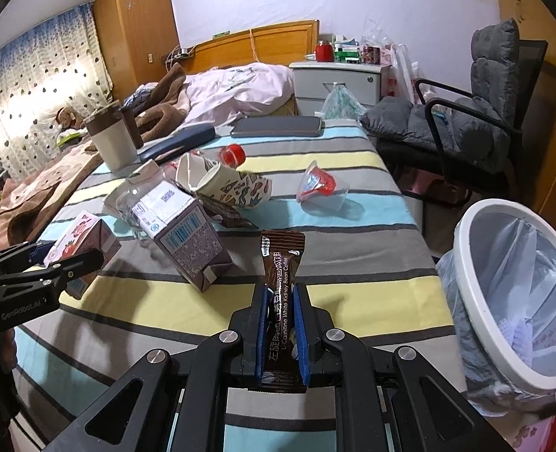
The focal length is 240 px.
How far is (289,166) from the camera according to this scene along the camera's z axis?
0.293 m

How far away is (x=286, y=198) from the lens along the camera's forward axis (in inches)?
9.65

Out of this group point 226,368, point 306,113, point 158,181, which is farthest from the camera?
point 306,113

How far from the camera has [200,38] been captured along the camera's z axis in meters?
1.444

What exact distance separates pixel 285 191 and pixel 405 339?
0.187 meters

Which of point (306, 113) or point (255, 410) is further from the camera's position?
point (306, 113)

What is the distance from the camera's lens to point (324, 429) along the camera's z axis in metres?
0.091

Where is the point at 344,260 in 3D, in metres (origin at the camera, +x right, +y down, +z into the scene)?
(0.052, 0.026, 0.178)

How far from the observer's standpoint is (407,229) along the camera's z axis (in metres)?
0.191

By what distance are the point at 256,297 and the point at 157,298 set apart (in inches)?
4.52

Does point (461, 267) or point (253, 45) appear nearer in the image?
point (461, 267)

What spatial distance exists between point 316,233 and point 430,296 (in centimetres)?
10.8

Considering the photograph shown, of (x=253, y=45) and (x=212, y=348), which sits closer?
(x=212, y=348)

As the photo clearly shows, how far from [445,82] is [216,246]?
130.7 centimetres

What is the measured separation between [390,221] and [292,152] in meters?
0.179

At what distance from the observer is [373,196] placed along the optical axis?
230 millimetres

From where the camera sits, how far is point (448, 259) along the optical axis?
201 millimetres

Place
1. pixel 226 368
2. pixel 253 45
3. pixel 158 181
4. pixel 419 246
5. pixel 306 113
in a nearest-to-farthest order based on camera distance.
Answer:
pixel 226 368
pixel 419 246
pixel 158 181
pixel 306 113
pixel 253 45

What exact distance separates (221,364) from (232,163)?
239 mm

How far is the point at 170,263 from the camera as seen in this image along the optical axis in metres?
0.196

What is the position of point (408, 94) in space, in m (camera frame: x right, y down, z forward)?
(0.614, -0.627, 0.859)

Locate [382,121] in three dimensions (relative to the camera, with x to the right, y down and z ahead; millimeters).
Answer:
(282, -283, 549)

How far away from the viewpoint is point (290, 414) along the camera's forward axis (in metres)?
0.101
